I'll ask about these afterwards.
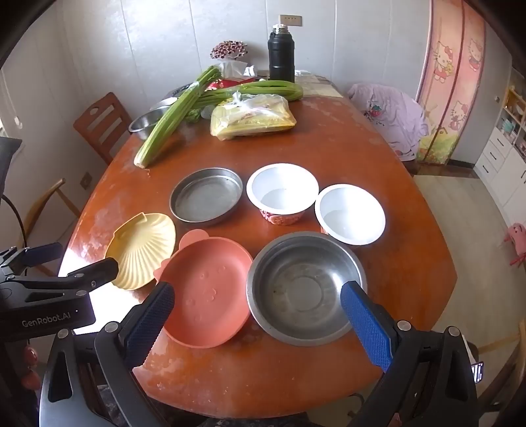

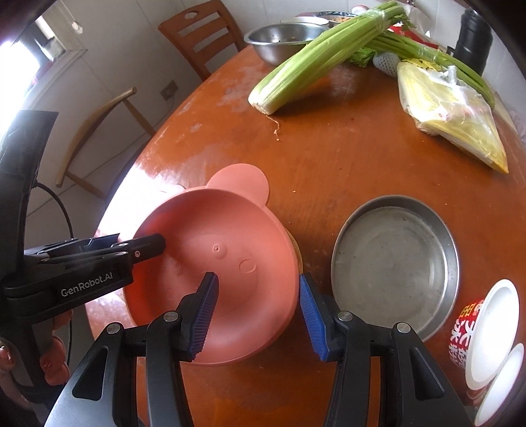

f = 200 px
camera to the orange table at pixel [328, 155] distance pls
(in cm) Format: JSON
{"estimate_cm": 20.7}
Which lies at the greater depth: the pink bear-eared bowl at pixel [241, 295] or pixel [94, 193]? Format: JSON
{"estimate": "pixel [94, 193]"}
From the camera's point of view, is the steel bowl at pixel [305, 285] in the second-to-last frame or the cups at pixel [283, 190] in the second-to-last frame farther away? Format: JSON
{"estimate": "cups"}
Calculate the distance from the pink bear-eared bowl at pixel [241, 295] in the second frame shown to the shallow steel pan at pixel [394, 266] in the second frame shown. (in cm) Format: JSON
{"estimate_cm": 14.0}
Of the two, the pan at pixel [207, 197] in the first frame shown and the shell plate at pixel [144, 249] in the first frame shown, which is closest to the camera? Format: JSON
{"estimate": "shell plate"}
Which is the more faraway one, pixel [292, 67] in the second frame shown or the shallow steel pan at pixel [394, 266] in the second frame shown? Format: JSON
{"estimate": "pixel [292, 67] in the second frame shown"}
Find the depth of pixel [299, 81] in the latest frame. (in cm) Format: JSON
{"estimate_cm": 19.8}
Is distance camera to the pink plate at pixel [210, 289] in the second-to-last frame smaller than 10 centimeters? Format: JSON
{"estimate": false}
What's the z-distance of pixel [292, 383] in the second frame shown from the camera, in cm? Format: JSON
{"estimate_cm": 13.9}
